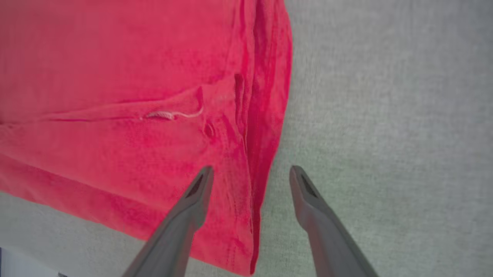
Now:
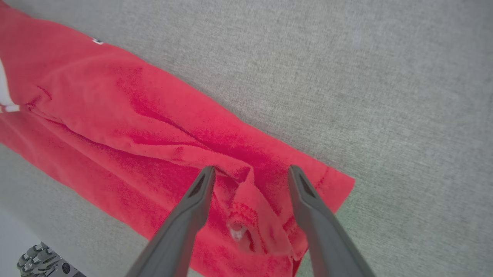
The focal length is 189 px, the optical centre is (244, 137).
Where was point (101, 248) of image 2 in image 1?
[93, 255]
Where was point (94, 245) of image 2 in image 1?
[86, 254]
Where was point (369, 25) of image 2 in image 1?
out of view
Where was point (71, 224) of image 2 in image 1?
[61, 240]
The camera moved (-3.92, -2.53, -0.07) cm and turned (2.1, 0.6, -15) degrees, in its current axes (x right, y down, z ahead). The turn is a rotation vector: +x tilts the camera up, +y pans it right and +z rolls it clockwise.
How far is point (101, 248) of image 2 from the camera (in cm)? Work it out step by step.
Same point in image 1: (93, 255)
Lens distortion: too large to triangulate
Depth by eye ~ 16.8 cm
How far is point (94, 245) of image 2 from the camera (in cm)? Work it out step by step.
Same point in image 1: (86, 254)
Lens distortion: too large to triangulate
Depth by eye ~ 17.0 cm
